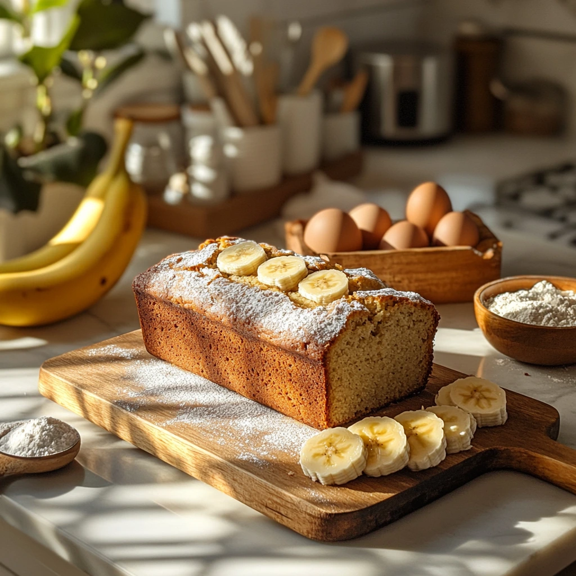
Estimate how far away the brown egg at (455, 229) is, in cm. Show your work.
Opposite edges: (432, 235), (479, 235)
True size parallel to the image plane ≈ 4.1 cm
Size in the image = 479 − 432 = 47 px
Focal length ≈ 1570 px
Distance from the camera = focal length × true size ÷ size in the image = 1570 × 4.1 ÷ 47 = 137.0 cm
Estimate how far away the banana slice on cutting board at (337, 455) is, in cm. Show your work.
Opposite edges: (299, 455), (366, 455)
True size parallel to the image plane ≈ 4.6 cm
Size in the image = 366 − 299 = 67 px
Distance from the camera = focal length × true size ÷ size in the image = 1570 × 4.6 ÷ 67 = 107.8 cm
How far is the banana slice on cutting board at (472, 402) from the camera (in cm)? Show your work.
Opposite edges: (441, 387), (506, 421)
True size parallel to the image plane ≈ 5.3 cm
Size in the image = √((506 − 441)² + (421 − 387)²) = 73 px
Distance from the camera = focal length × true size ÷ size in the image = 1570 × 5.3 ÷ 73 = 114.0 cm
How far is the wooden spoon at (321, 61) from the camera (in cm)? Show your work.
Opposite edges: (328, 27), (306, 95)
True size parallel to the image plane ≈ 8.1 cm
Size in the image = √((328 − 306)² + (95 − 27)²) = 71 px
Distance from the camera = focal length × true size ÷ size in the image = 1570 × 8.1 ÷ 71 = 179.1 cm
